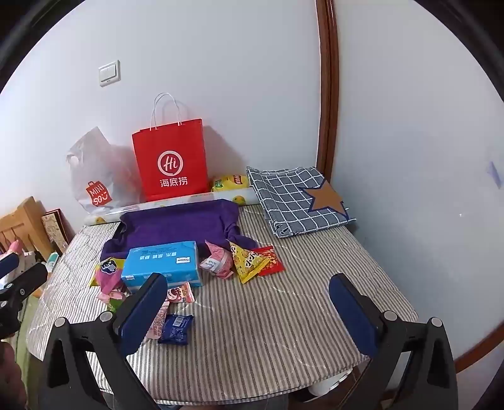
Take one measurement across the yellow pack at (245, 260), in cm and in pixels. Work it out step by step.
Actual span ~ 5.6 cm
Edges: (239, 276), (250, 250)
Apparent span = sqrt((250 - 239)**2 + (276 - 250)**2) = 28 px
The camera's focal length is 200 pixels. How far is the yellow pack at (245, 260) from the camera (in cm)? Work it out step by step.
Depth = focal length * actual span / apparent span = 200 * 5.6 / 28 = 40.0 cm
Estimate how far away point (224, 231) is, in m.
0.478
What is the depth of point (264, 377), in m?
0.215
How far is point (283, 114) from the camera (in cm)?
63.8
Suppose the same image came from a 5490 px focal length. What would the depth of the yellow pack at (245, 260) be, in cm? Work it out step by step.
Depth = focal length * actual span / apparent span = 5490 * 5.6 / 28 = 1098.0 cm
